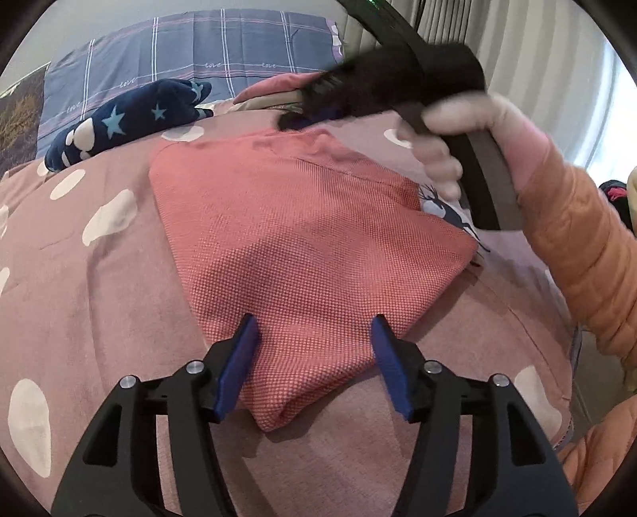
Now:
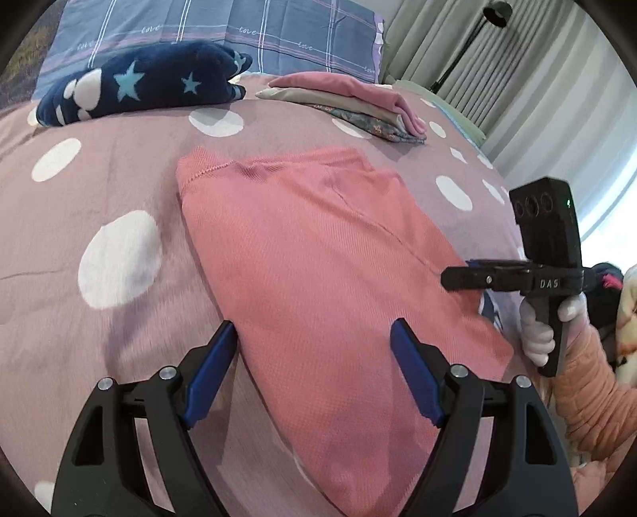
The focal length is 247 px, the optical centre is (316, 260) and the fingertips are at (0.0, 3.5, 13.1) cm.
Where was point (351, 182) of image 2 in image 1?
[282, 142]
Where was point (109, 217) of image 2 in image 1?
[104, 202]
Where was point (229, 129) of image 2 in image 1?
[192, 136]
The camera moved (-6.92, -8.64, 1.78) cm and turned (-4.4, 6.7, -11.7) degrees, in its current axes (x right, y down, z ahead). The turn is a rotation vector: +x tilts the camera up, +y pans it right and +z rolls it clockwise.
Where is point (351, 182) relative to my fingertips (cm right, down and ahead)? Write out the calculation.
Match in image 1: (282, 142)
Lens distortion: too large to triangulate
Depth ≈ 21.8 cm
Right of the camera ≈ 3.2 cm
Down from the camera ≈ -7.1 cm
From the fingertips = (right, down, depth) − fingertips = (3.2, -7.1, 21.8) − (0.0, 3.5, 13.1) = (3.2, -10.6, 8.7) cm
Between the fingers? no
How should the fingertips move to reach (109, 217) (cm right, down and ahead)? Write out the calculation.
Match in image 1: (104, 202)
Lens distortion: too large to triangulate
Depth ≈ 12.4 cm
Right of the camera ≈ -14.3 cm
Down from the camera ≈ -3.0 cm
From the fingertips = (right, down, depth) − fingertips = (-14.3, -3.0, 12.4) − (0.0, 3.5, 13.1) = (-14.3, -6.5, -0.7) cm
Between the fingers? no
